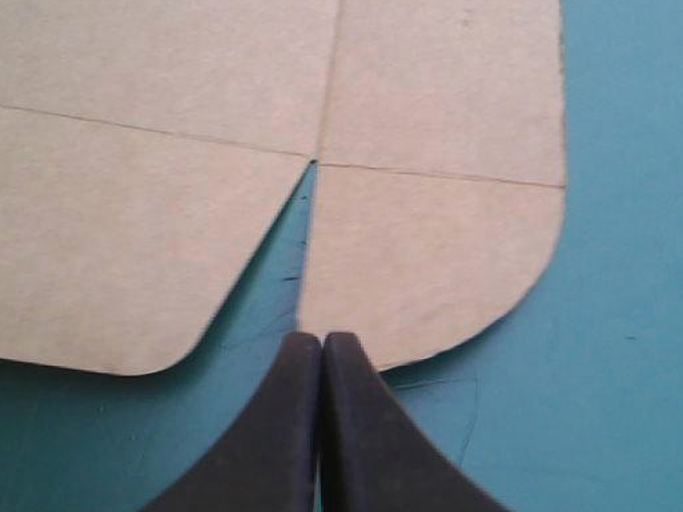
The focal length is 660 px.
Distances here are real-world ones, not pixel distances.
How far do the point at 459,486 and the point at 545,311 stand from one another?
0.174 m

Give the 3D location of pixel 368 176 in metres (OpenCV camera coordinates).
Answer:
(0.010, -0.031, 0.251)

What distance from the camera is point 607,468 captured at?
0.220m

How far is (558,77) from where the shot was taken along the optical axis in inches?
11.06

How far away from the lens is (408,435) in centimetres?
8.7

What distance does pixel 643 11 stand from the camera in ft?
0.988

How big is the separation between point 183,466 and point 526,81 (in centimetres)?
20.1

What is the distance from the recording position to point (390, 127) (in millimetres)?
261

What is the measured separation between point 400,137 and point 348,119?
0.072ft

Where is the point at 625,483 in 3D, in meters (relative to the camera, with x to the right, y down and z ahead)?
(0.089, 0.071, 0.218)

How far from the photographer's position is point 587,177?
26.3 centimetres

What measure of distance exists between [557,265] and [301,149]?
10.5cm

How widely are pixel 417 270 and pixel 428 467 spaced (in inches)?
6.28

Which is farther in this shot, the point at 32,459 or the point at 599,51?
the point at 599,51

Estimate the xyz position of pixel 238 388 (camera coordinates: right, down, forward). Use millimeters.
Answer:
(-34, 44, 220)

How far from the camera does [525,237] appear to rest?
0.248 metres

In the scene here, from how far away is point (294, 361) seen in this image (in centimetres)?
10.5

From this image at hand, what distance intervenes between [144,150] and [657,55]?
0.730ft

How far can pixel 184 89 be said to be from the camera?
0.845 ft
